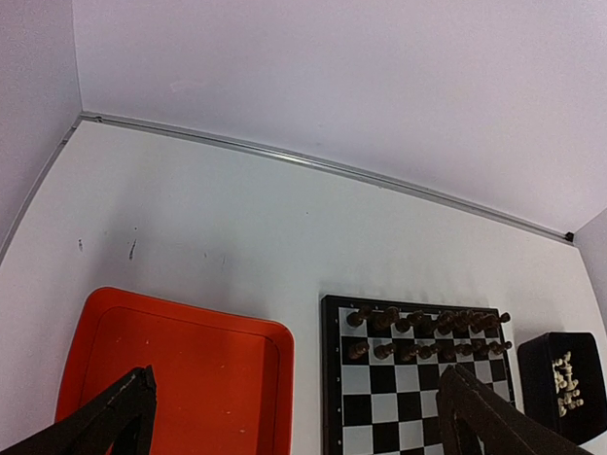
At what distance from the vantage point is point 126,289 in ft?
0.997

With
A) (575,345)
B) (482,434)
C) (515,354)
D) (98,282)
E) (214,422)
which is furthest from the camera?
(575,345)

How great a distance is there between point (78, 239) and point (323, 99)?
0.361 metres

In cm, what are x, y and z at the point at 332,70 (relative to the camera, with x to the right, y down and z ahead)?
(3.8, -20.4, 39.8)

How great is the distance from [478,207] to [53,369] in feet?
2.355

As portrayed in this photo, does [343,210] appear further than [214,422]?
Yes

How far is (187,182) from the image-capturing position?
40.1 cm

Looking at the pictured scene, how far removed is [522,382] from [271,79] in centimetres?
56.8

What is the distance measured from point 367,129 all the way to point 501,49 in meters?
0.235

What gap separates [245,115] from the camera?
1.502ft

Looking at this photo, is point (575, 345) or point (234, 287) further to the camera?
point (575, 345)

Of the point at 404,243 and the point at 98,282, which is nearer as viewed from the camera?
the point at 98,282

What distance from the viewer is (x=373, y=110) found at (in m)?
0.448

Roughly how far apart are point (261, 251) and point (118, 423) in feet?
1.029

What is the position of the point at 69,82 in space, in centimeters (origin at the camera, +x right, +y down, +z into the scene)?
(-33.5, -20.8, 36.1)

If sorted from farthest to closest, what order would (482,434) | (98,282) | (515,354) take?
1. (515,354)
2. (98,282)
3. (482,434)

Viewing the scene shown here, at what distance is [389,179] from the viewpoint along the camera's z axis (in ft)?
1.803

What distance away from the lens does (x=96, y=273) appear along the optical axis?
300mm

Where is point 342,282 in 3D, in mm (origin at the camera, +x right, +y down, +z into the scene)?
(47, 66, 392)

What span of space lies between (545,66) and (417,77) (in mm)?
206

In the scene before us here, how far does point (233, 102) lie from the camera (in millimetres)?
438

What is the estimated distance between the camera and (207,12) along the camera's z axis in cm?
32.7

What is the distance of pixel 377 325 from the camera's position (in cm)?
34.8
